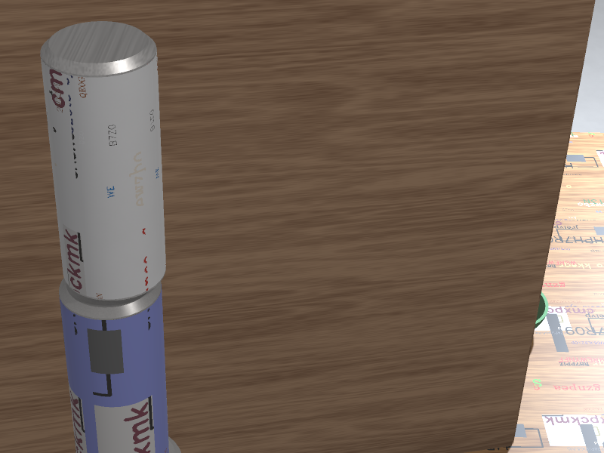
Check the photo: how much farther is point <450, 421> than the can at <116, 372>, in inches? 13.1 in
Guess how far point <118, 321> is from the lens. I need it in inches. 23.1 in
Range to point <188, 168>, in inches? 29.6 in
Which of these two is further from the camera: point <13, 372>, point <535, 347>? point <535, 347>
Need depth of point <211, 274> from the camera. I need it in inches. 31.6 in
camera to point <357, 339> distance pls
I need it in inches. 34.2 in
